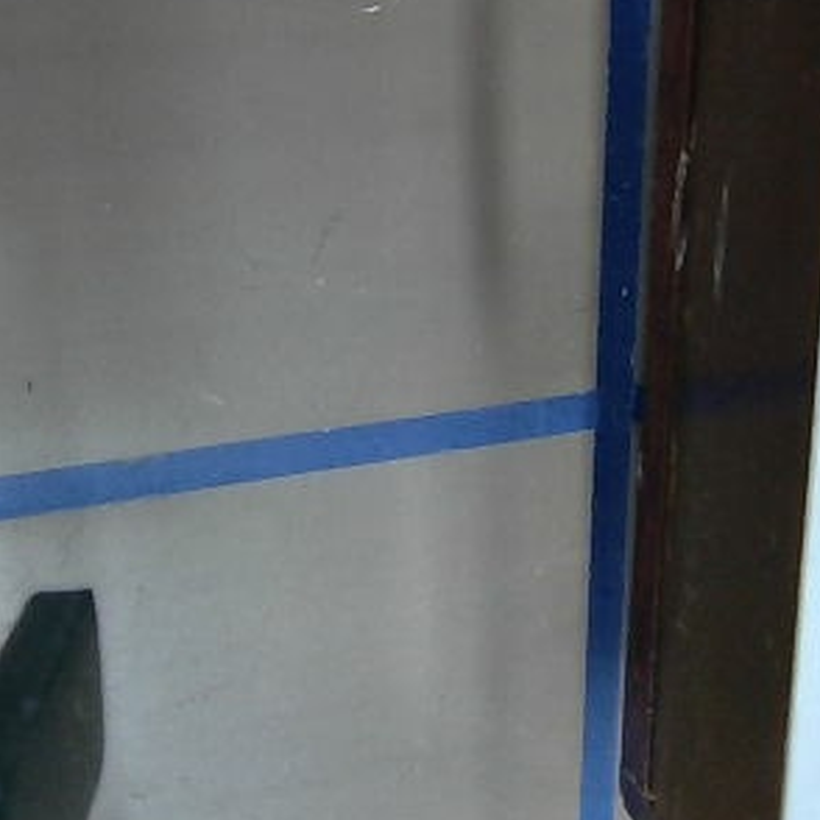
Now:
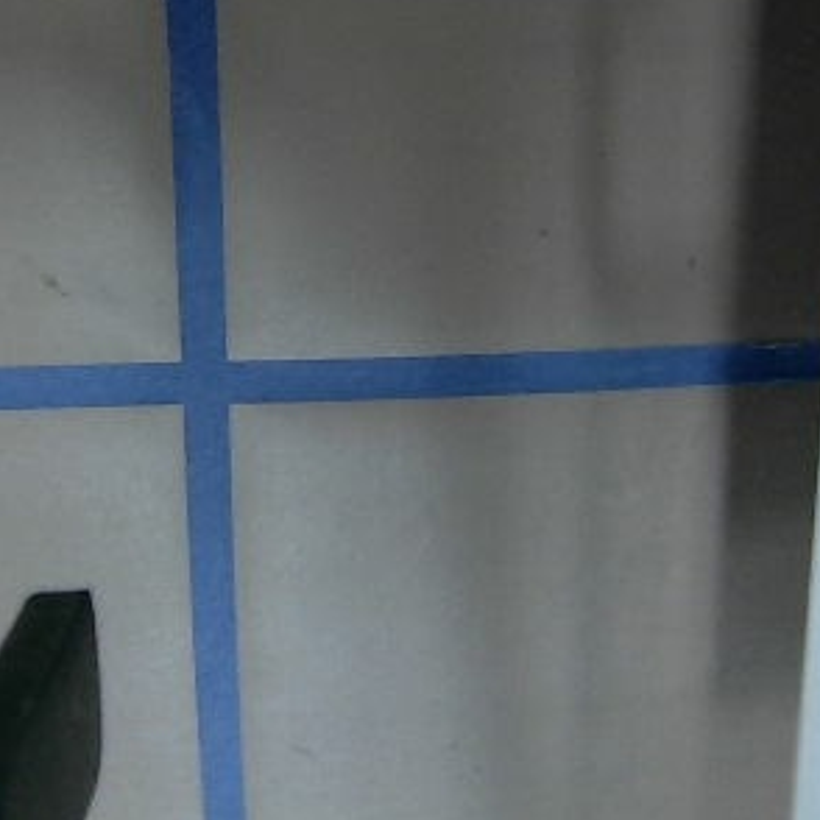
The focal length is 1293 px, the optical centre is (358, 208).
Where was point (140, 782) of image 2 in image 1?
out of view
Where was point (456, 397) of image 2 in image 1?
out of view
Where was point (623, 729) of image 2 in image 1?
out of view
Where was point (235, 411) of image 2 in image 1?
out of view
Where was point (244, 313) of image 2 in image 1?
out of view
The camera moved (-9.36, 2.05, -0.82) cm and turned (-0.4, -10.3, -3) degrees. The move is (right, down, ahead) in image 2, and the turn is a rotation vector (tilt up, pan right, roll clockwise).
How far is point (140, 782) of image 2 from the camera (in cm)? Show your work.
In image 1: out of view, so can't triangulate
Depth ≈ 30.2 cm
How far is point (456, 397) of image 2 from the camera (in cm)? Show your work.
In image 1: out of view, so can't triangulate
Depth ≈ 28.4 cm
